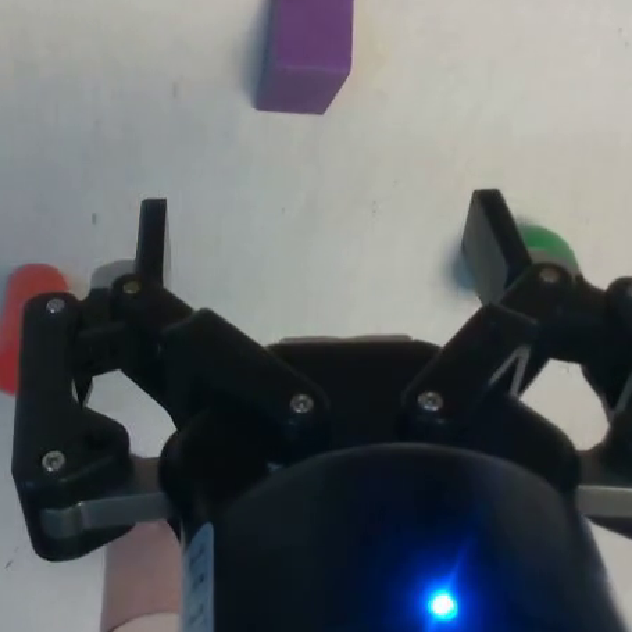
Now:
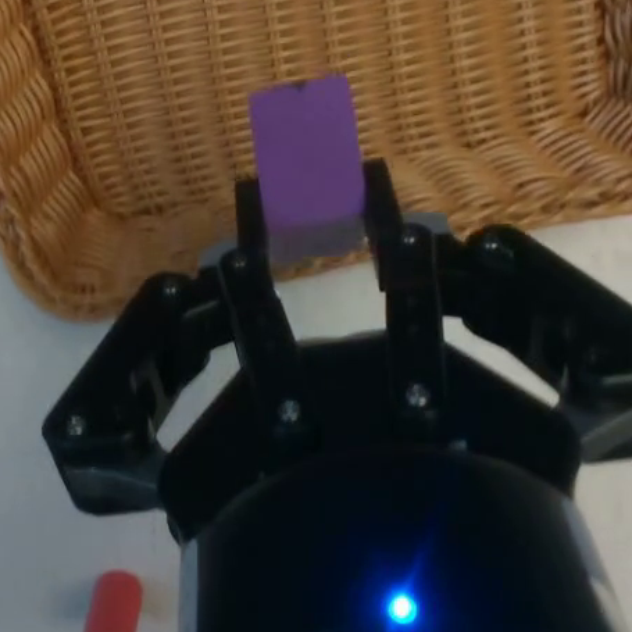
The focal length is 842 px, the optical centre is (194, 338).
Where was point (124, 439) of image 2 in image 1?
moved
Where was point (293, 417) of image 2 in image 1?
moved
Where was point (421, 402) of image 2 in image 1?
moved
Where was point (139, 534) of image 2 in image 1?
[74, 227]
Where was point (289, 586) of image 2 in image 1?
on the gripper
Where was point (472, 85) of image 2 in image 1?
out of view
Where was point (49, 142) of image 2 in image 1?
out of view
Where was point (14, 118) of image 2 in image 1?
out of view
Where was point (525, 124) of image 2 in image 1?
out of view
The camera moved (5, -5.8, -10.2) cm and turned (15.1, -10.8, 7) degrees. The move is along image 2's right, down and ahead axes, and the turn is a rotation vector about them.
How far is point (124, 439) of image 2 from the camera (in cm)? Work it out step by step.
Match in image 1: it moved, so can't triangulate
Depth ~ 15.4 cm
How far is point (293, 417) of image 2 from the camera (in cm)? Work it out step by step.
Match in image 1: it moved, so can't triangulate
Depth ~ 13.5 cm
